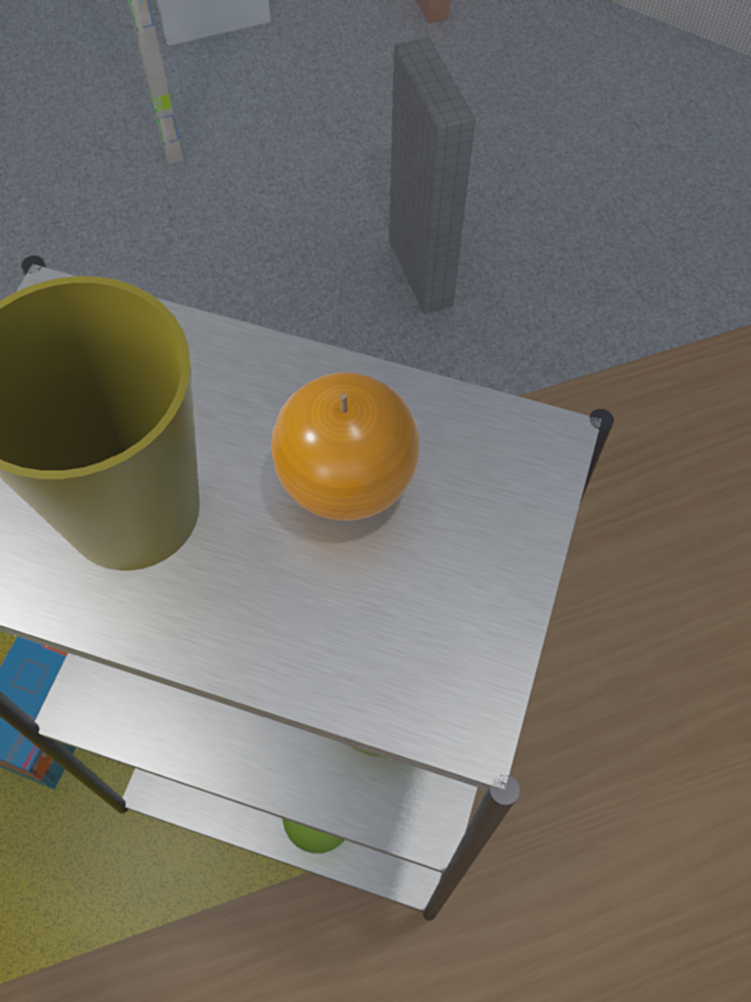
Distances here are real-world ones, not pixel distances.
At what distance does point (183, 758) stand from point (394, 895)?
0.306 meters

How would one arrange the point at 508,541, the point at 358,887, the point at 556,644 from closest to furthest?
1. the point at 508,541
2. the point at 358,887
3. the point at 556,644

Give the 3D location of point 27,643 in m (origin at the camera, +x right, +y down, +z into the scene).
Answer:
(-0.308, 0.126, 0.893)

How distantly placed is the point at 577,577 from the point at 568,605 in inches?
1.24

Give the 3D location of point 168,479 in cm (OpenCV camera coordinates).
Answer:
(-7.6, -0.8, 36.8)

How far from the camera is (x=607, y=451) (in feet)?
3.535

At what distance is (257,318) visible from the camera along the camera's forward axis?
2.298m

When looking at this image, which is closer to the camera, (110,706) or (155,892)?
(110,706)

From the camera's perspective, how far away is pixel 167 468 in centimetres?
36.0

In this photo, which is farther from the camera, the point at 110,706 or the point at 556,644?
the point at 556,644

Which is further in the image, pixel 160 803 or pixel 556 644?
pixel 556 644

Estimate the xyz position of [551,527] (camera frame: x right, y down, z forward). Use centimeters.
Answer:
(7.6, 1.2, 43.7)

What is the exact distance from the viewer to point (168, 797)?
90.0cm

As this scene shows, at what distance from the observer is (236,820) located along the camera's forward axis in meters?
0.891

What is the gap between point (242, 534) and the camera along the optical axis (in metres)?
0.435

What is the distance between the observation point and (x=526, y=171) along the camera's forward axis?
2.506 meters

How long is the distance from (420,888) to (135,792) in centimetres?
26.6

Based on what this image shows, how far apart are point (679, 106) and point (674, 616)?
6.687ft

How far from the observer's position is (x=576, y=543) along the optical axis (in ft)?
3.374

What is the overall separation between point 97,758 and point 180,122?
2.054 m

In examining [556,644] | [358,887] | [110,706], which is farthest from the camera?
[556,644]

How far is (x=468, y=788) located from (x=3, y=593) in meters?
0.343

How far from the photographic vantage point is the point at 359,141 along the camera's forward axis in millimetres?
2549
